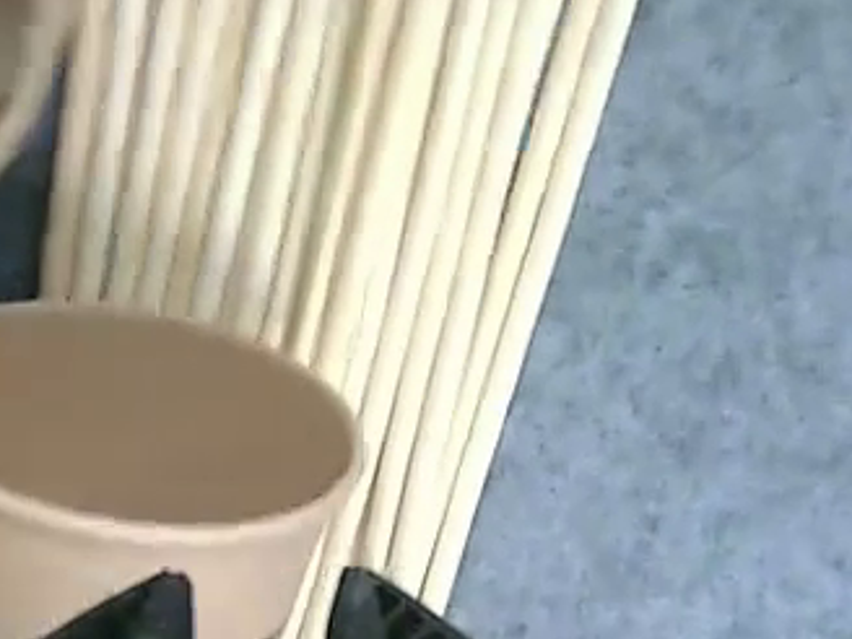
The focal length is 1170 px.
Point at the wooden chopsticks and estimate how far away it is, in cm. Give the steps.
Position in the image: (448, 118)
Opposite edges: (49, 217), (550, 275)
Apparent size = √((550 − 49)² + (275 − 217)²) = 504 px
Actual size ≈ 9.3 cm
Distance = focal length × actual size / apparent size = 1170 × 9.3 / 504 = 21.6 cm
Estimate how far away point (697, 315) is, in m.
0.225
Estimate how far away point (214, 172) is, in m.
0.210
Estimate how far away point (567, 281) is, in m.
0.223
